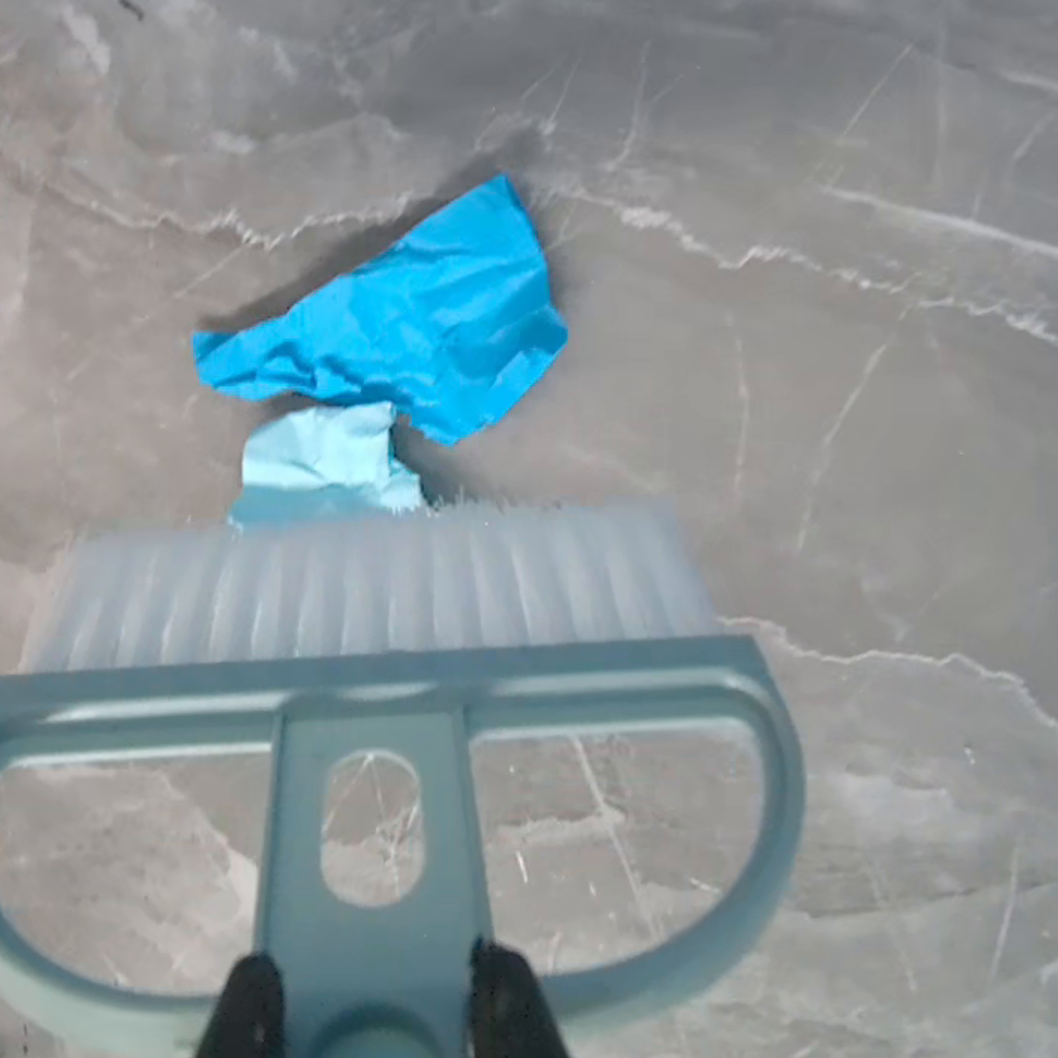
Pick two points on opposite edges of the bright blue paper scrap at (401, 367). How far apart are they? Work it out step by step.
True size ≈ 4.7 cm
Opposite edges: (352, 272), (440, 441)
Apparent size = √((440 − 352)² + (441 − 272)²) = 191 px
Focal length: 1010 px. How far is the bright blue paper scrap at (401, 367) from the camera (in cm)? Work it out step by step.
Depth = focal length × true size ÷ apparent size = 1010 × 4.7 ÷ 191 = 24.9 cm
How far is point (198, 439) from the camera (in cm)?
28.7
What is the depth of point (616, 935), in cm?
25.1
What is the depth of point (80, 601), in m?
0.132
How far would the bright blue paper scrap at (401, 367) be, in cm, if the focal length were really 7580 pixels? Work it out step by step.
Depth = focal length × true size ÷ apparent size = 7580 × 4.7 ÷ 191 = 186.5 cm
